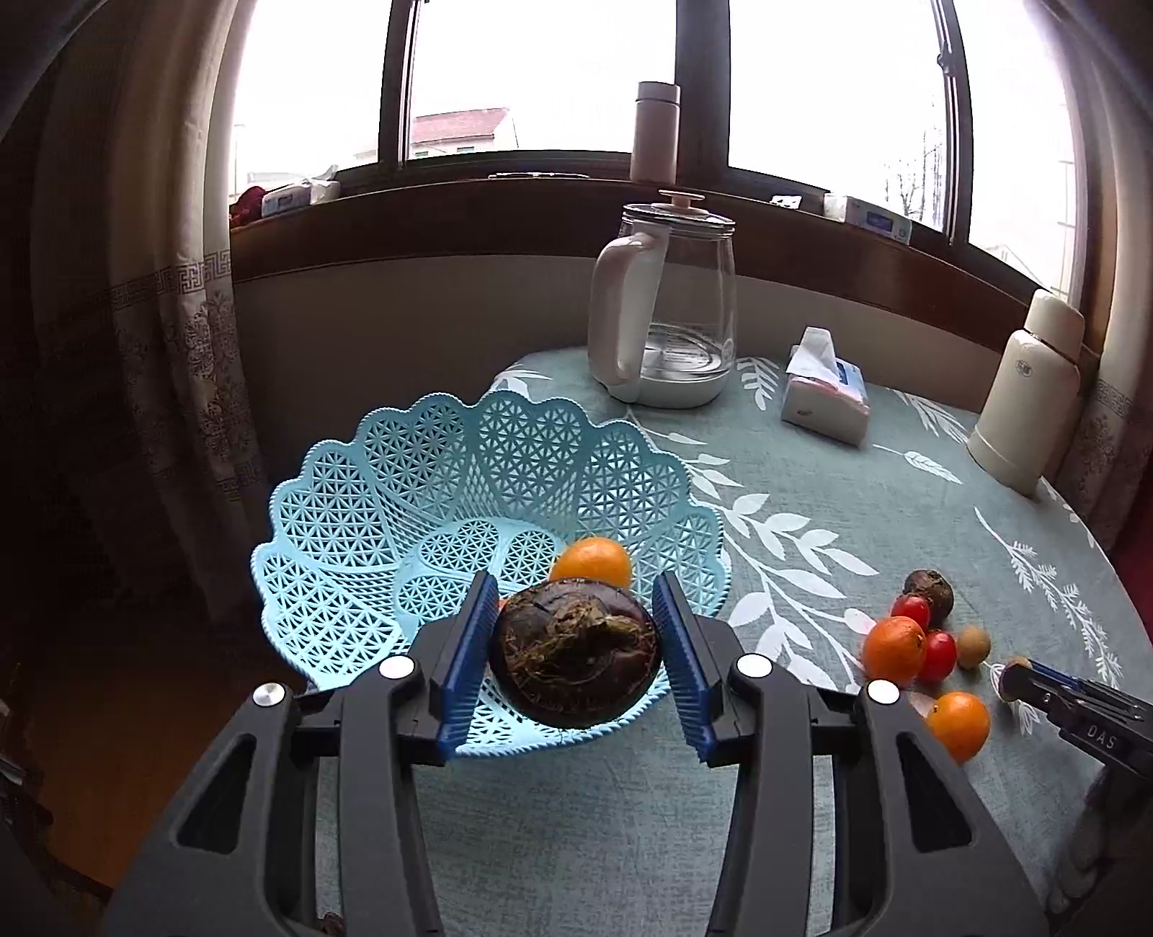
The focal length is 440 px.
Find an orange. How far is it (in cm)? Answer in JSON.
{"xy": [591, 563], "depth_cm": 20.0}
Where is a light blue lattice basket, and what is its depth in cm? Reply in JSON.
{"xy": [361, 505], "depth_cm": 23.2}
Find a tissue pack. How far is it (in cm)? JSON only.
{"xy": [826, 397], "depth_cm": 38.3}
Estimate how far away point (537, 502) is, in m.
0.273
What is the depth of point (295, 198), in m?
0.540
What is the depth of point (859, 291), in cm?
53.1
